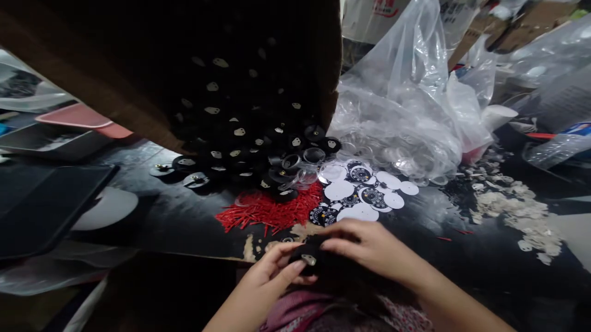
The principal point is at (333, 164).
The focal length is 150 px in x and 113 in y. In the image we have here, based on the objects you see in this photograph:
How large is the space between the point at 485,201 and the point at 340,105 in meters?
0.440

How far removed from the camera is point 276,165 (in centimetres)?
31.0

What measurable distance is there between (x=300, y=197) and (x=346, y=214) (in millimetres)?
99

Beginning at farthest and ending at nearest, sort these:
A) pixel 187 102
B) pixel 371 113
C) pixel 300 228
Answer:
pixel 371 113
pixel 187 102
pixel 300 228

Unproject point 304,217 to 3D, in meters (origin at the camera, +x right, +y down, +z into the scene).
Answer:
(-0.053, 0.128, 0.272)

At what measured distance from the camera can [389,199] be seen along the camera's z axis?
32.1 centimetres

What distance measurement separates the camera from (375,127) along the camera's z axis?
40.9 cm

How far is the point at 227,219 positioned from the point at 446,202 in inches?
17.68

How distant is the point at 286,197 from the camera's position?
0.279 m

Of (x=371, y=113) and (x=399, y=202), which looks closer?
(x=399, y=202)

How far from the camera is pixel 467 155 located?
36.7cm

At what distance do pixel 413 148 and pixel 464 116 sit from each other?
0.126m

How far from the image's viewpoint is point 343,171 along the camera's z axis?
1.091 feet

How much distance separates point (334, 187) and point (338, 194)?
0.83 inches

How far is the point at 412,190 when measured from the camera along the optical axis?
1.140 ft

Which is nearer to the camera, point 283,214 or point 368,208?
point 283,214

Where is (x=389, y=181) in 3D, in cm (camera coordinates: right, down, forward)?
(13.4, 5.1, 35.4)

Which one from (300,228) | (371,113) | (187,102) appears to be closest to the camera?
(300,228)

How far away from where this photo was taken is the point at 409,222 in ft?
0.968

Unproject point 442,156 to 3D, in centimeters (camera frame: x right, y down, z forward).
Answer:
(22.5, -2.5, 30.7)

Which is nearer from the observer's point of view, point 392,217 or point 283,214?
point 283,214

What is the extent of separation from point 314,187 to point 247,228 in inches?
5.95

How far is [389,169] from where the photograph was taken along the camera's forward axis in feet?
1.256
